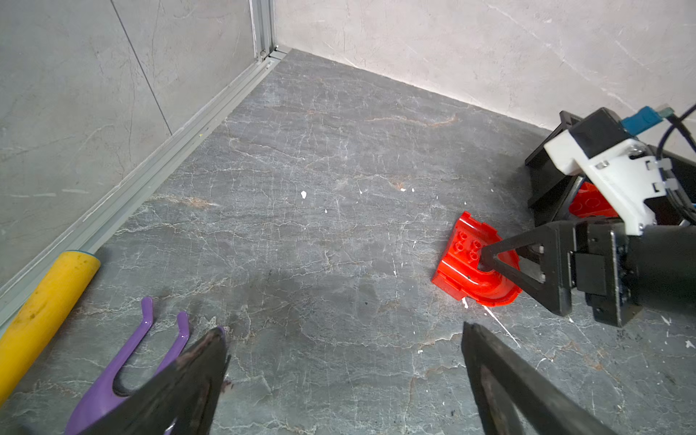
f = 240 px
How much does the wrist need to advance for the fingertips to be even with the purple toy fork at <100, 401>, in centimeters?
3.0 centimeters.

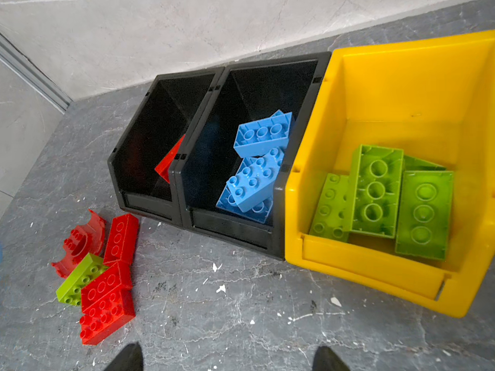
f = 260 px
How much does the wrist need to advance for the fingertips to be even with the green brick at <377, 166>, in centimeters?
13.0 centimeters.

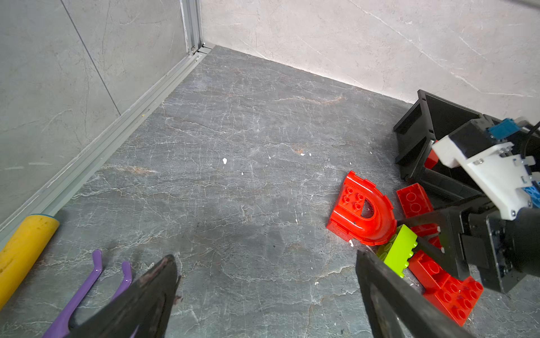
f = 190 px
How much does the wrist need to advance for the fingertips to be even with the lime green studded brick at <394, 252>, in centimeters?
8.7 centimeters.

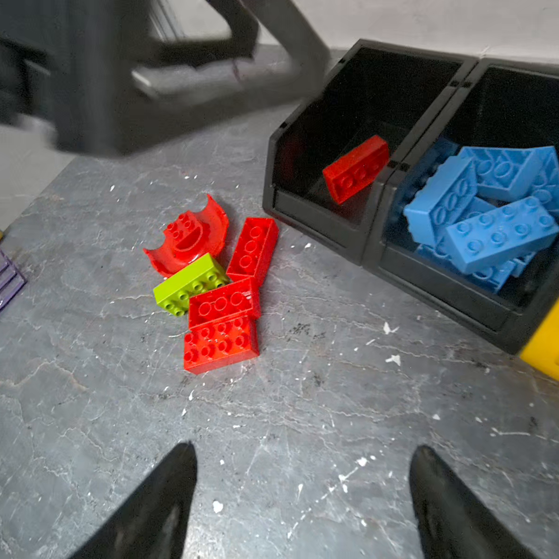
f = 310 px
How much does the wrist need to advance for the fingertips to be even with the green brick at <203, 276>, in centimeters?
20.7 centimeters.

